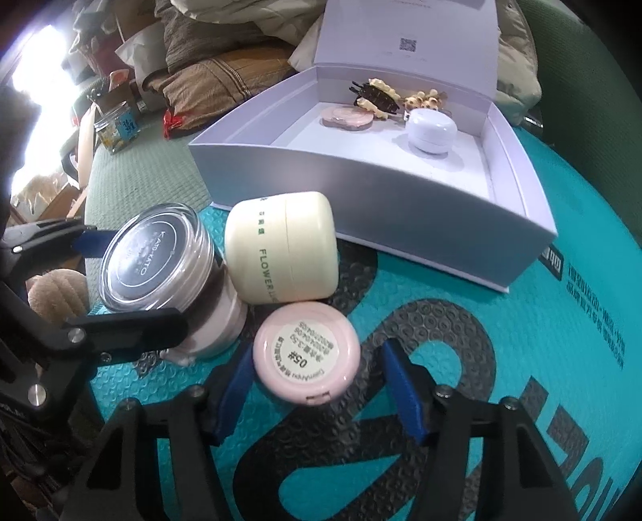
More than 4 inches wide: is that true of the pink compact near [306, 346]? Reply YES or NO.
NO
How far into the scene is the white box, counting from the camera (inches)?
4 inches
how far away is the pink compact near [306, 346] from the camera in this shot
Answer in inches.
4 inches
